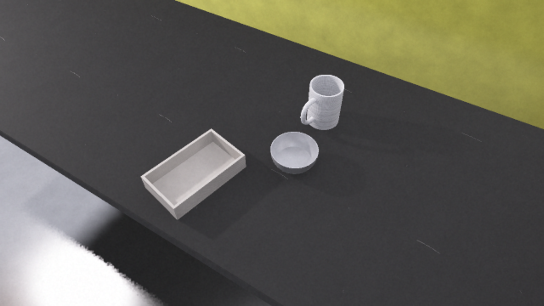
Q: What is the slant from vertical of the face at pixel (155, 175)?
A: Approx. 2 deg
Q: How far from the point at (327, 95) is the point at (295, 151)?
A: Approx. 15.6 cm
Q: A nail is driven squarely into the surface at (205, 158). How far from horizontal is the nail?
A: Approx. 90 deg
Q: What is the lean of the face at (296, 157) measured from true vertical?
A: Approx. 90 deg
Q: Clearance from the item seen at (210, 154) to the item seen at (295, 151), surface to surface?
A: Approx. 5.0 cm
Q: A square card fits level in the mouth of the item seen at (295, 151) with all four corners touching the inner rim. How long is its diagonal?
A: Approx. 9.0 cm
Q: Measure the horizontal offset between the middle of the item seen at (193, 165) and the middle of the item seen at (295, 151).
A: Approx. 19.4 cm
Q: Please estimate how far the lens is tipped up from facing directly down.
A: Approx. 40 deg
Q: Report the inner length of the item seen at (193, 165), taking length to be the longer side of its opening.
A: Approx. 16.0 cm
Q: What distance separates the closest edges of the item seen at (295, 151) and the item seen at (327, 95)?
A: Approx. 3.0 cm
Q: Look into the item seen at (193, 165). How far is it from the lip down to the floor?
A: Approx. 3.2 cm
